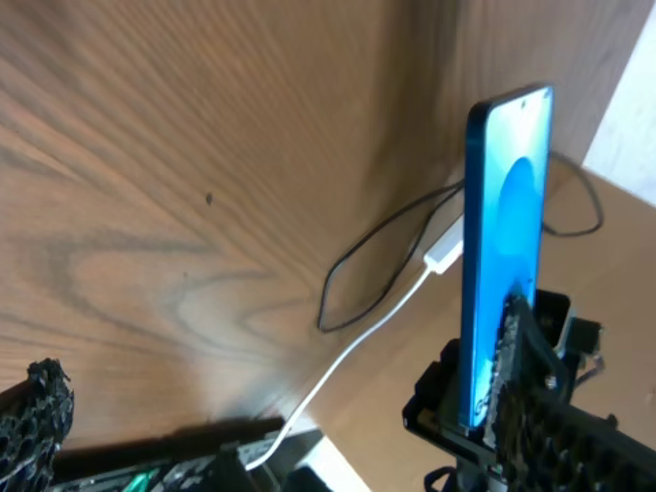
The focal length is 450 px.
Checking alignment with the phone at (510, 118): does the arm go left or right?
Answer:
right
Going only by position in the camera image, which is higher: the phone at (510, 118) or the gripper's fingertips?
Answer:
the phone at (510, 118)
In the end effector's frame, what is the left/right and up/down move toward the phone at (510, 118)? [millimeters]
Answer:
90 millimeters right, 41 millimeters up
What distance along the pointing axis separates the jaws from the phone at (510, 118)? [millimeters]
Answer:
108 millimeters
